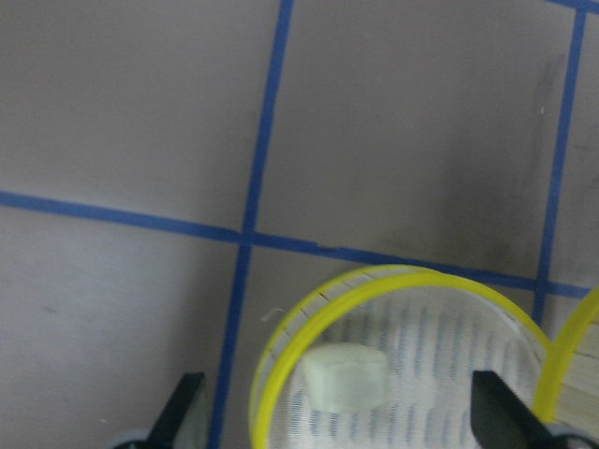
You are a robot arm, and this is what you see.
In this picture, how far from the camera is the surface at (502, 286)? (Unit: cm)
Estimated at 35.4 cm.
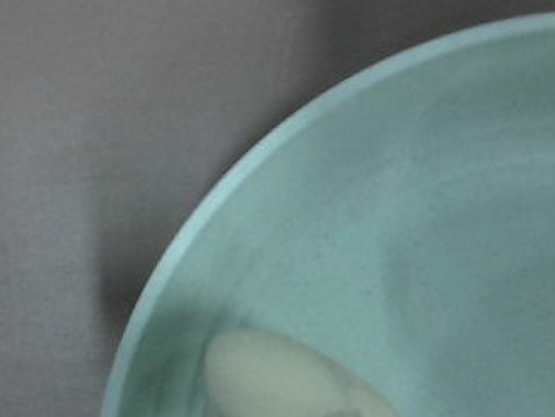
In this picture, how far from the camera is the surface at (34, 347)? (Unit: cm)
Estimated at 18.0 cm.
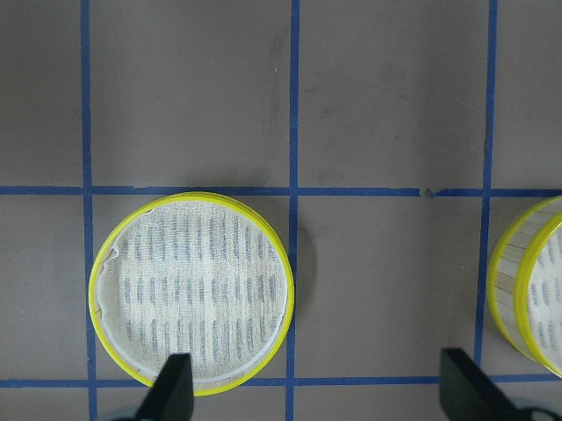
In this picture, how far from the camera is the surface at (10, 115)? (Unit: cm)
Estimated at 47.1 cm.
